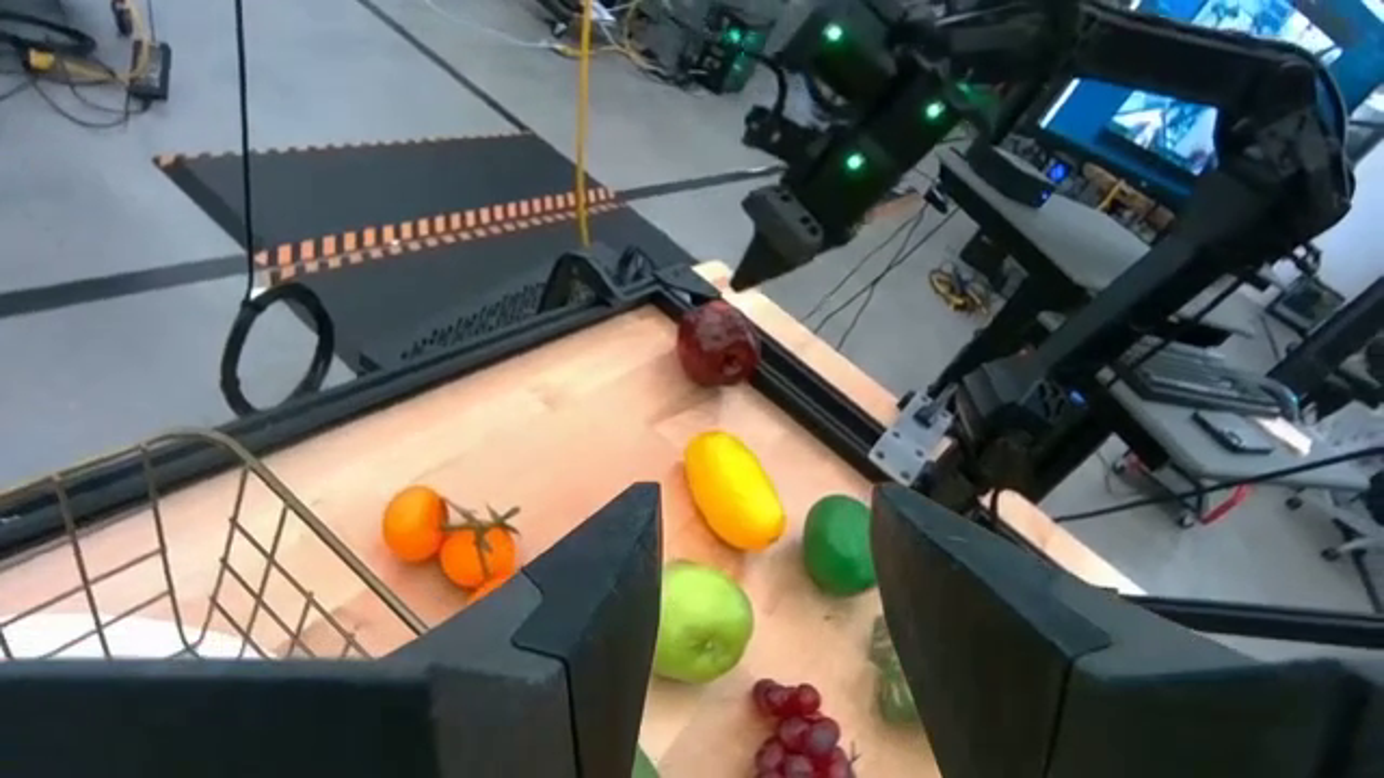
**Question:** Planning a pinch grasp on the dark-red fruit seen at (x=719, y=342): how wide is it?
(A) 17 cm
(B) 8 cm
(C) 38 cm
**Answer:** (B) 8 cm

**Question:** The dark-red fruit seen at (x=719, y=342) is how far from the camera?
(A) 68 cm
(B) 142 cm
(C) 98 cm
(D) 206 cm
**Answer:** (A) 68 cm

**Question:** Let me know the depth of the basket.
(A) 22 cm
(B) 37 cm
(C) 61 cm
**Answer:** (B) 37 cm

